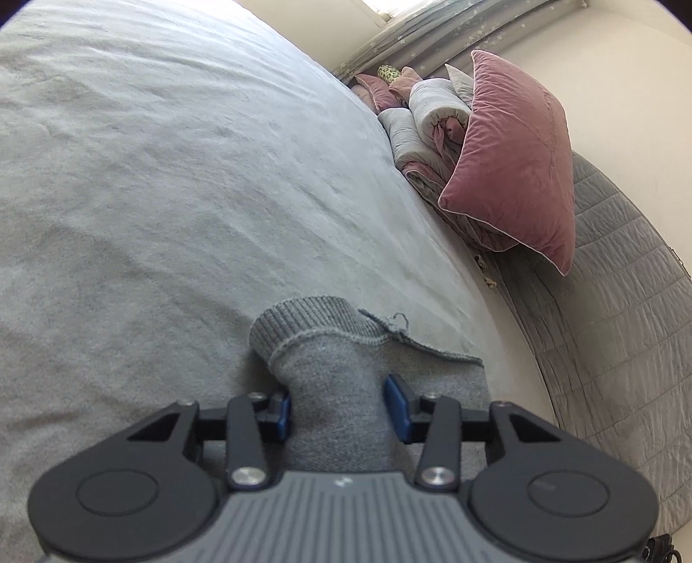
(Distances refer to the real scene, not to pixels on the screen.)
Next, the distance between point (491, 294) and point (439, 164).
Around 37.0cm.
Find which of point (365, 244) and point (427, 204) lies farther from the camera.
Point (427, 204) sits farther back.
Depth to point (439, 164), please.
Somewhere near 77.6cm.
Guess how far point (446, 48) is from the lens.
Around 159.4cm.
